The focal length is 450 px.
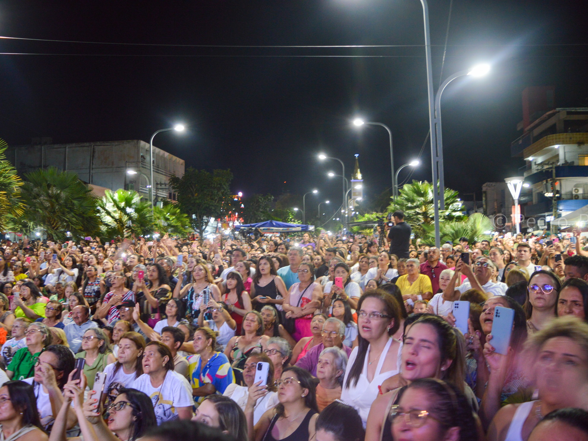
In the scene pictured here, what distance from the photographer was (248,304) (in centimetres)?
685

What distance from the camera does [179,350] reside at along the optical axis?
17.8 ft

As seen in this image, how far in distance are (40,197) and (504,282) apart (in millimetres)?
16099

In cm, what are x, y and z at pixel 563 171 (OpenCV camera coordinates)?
(2478, -450, 4093)

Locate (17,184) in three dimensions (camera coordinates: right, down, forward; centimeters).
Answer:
(-809, -107, 1305)

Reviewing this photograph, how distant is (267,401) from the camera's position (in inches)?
149

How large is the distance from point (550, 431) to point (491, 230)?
1642cm

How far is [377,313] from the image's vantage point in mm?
3409

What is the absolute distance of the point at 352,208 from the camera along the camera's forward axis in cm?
6044

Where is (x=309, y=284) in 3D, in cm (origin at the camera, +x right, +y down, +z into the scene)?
(24, 97, 675)

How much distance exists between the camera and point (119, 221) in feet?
66.5

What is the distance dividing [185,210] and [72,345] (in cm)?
3428

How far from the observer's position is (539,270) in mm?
4353

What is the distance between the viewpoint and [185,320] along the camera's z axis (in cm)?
649

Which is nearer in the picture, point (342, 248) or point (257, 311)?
point (257, 311)

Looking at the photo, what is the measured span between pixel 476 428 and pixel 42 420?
418 cm

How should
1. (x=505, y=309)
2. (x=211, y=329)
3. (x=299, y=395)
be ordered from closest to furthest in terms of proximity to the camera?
1. (x=505, y=309)
2. (x=299, y=395)
3. (x=211, y=329)

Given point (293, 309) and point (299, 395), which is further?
point (293, 309)

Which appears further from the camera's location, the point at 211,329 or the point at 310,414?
the point at 211,329

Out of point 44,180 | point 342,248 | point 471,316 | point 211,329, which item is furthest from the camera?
point 44,180

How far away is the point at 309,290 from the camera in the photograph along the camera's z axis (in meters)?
6.60

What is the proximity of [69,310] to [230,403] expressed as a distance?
533 cm

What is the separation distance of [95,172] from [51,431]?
5632 centimetres
